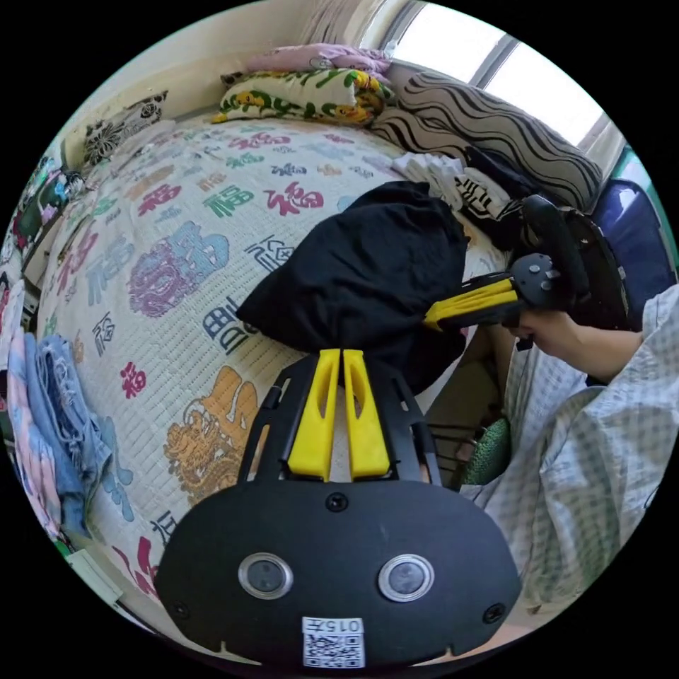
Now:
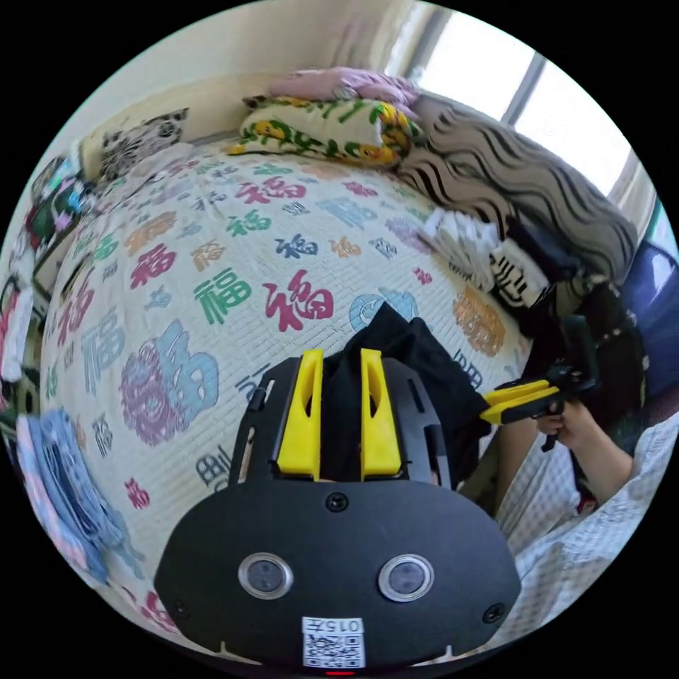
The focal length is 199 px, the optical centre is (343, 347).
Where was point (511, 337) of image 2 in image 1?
[483, 243]
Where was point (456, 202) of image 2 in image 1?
[425, 149]
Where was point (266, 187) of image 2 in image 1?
[254, 139]
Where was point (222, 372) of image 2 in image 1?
[232, 243]
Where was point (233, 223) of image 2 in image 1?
[231, 161]
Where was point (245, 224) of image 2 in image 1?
[242, 160]
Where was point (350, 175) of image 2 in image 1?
[328, 130]
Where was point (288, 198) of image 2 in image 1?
[276, 144]
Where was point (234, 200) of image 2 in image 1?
[227, 149]
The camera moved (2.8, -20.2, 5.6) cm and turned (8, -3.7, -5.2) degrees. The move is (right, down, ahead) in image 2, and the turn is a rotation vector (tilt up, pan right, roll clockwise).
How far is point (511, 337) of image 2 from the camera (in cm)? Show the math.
Match in image 1: (483, 243)
Lens distortion: too large to triangulate
Estimated depth: about 48.3 cm
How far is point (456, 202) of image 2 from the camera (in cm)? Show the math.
Match in image 1: (425, 149)
Lens distortion: too large to triangulate
Estimated depth: about 71.9 cm
